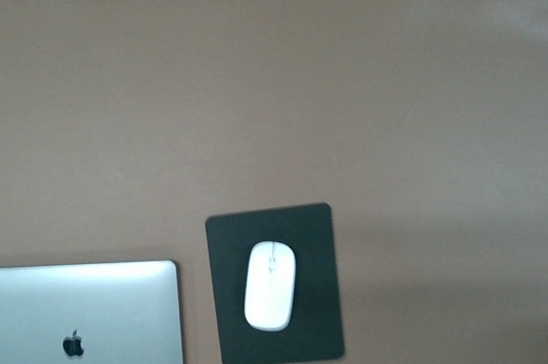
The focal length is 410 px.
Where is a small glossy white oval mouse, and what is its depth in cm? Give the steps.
Position in the image: (271, 267)
Opposite edges: (266, 329), (274, 242)
Apparent size = √((274 - 266)² + (329 - 242)²) = 87 px
True size ≈ 11.4 cm
Depth = focal length × true size / apparent size = 410 × 11.4 / 87 = 53.7 cm
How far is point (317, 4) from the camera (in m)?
0.51
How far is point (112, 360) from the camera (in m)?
0.56
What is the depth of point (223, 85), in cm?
52.2
